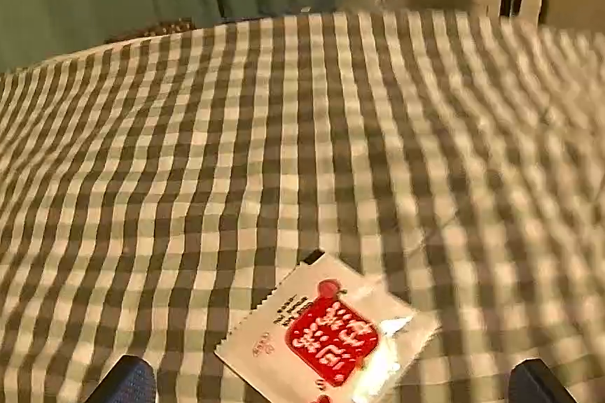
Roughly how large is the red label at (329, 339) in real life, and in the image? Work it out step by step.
Actual size ≈ 2.7 cm
Endpoints: (308, 364), (355, 312)
Size in the image = sqrt((355 - 308)^2 + (364 - 312)^2) = 70 px
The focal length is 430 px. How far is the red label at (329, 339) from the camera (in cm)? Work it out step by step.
Distance = focal length * actual size / size in the image = 430 * 2.7 / 70 = 16.6 cm
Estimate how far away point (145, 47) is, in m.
0.314
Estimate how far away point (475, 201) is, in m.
0.195
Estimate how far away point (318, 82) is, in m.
0.262
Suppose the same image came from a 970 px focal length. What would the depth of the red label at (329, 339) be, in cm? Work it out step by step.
Distance = focal length * actual size / size in the image = 970 * 2.7 / 70 = 37.4 cm
